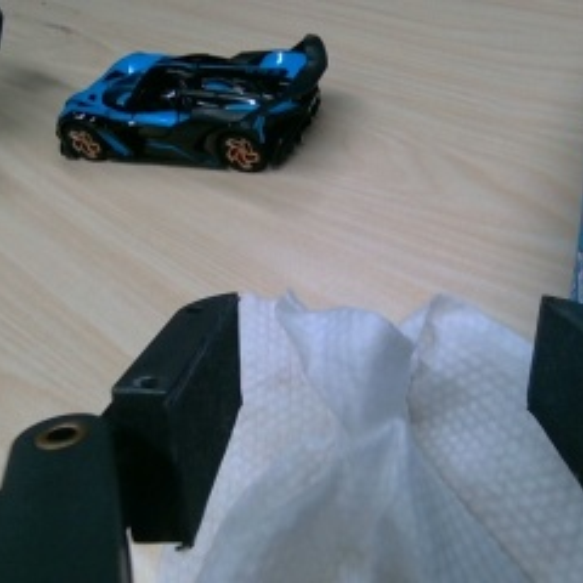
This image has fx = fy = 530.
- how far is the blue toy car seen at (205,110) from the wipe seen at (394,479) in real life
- 18.1 centimetres
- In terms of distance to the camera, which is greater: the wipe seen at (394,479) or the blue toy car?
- The blue toy car
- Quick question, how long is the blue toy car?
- 13.3 centimetres
